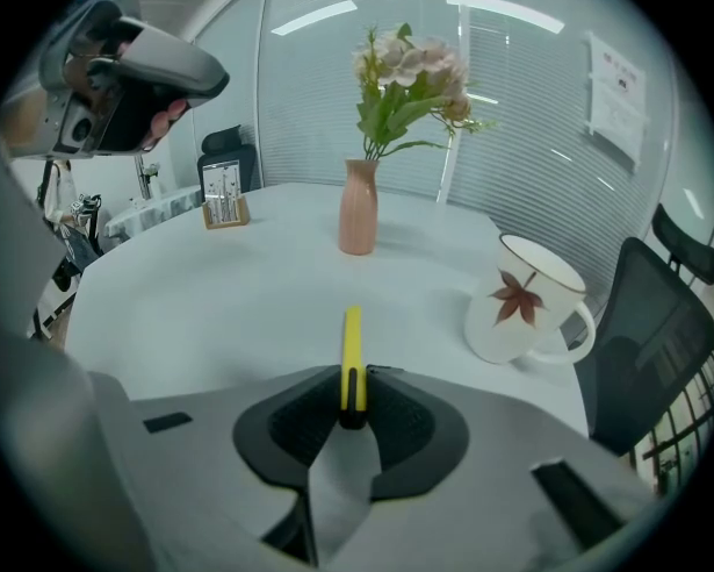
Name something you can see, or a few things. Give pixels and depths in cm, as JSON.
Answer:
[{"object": "slim yellow utility knife", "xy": [352, 357], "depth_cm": 12.2}]

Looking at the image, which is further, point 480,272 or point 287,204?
point 287,204

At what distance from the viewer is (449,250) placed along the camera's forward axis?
11.75 inches

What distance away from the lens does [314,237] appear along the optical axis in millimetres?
300

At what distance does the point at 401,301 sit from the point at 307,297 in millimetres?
103

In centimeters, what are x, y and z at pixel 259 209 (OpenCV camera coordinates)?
(-27.9, -21.7, 43.6)

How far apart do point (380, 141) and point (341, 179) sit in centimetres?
72.8

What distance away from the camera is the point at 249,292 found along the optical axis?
0.606 ft

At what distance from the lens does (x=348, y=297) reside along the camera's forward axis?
191mm

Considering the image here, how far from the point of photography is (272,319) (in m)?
0.159

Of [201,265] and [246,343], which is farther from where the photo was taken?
[201,265]

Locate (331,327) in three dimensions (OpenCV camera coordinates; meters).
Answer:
(-0.023, 0.038, 0.159)

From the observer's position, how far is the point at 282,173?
0.905 metres

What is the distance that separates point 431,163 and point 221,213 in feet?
2.422

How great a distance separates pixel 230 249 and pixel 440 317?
1.092 ft

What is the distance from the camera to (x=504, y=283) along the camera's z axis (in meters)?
0.097

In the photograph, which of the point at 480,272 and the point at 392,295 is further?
the point at 480,272

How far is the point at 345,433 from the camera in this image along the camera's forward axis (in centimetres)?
9.5
